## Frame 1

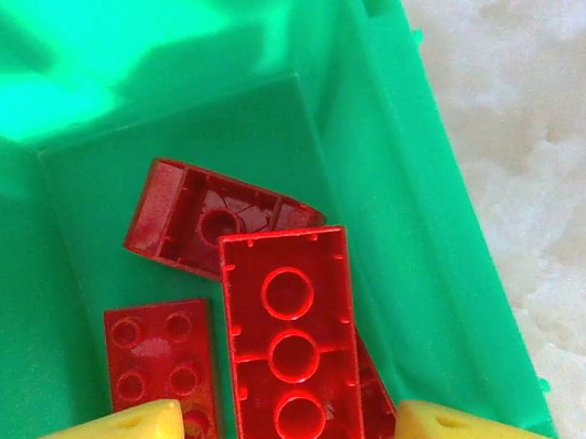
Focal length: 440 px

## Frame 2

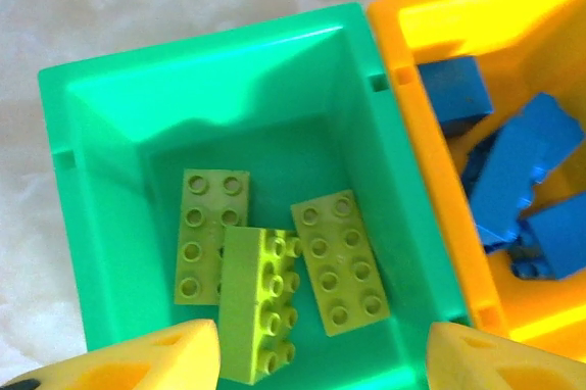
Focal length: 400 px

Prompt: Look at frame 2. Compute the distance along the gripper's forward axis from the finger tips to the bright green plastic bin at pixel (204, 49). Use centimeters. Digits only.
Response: 8.2

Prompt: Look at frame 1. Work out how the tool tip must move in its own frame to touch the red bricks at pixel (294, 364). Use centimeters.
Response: 0.1 right, 0.0 up, 1.9 forward

